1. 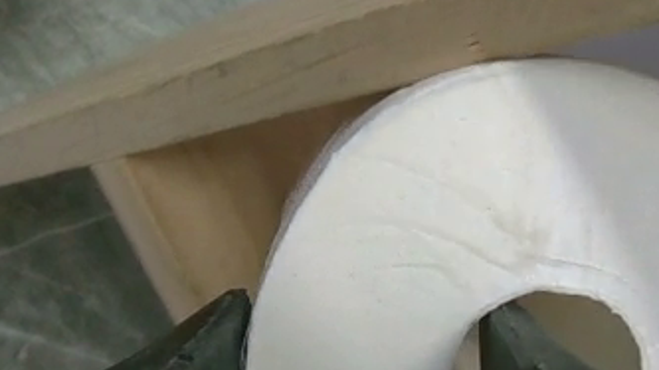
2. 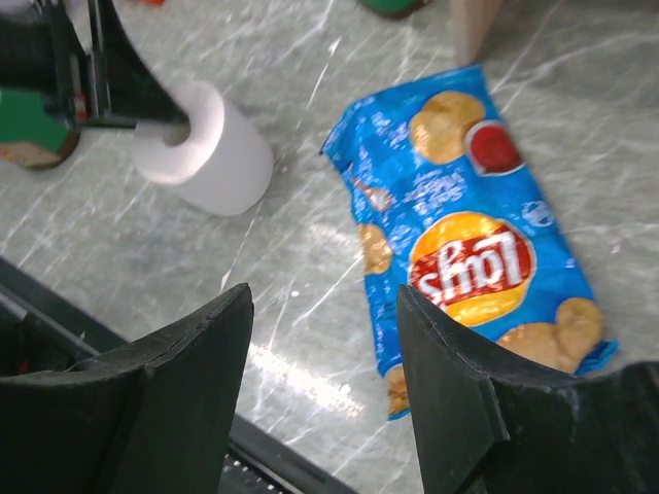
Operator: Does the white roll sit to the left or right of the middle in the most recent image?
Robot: left
